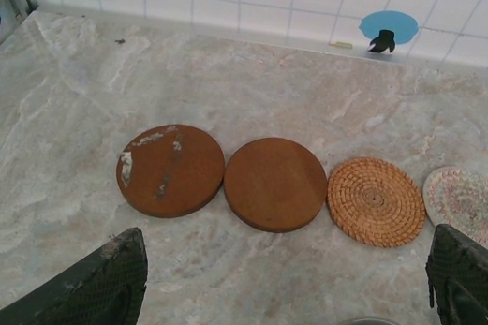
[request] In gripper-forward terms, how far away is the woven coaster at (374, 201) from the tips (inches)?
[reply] Approx. 9.3 in
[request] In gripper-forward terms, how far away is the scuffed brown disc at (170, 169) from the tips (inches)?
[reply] Approx. 9.5 in
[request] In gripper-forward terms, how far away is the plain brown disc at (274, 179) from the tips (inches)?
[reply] Approx. 9.6 in
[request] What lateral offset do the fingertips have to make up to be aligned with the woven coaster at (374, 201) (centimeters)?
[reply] Right: 9.5 cm
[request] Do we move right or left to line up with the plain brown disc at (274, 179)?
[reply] Left
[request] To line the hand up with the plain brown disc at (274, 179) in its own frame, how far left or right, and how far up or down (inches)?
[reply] Left: 0.4 in, then down: 6.3 in
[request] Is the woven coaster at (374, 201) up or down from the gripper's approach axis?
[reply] Down
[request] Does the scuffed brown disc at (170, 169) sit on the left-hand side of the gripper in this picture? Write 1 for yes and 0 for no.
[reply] 1
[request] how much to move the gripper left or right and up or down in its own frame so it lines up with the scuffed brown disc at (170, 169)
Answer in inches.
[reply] Left: 4.7 in, then down: 5.8 in
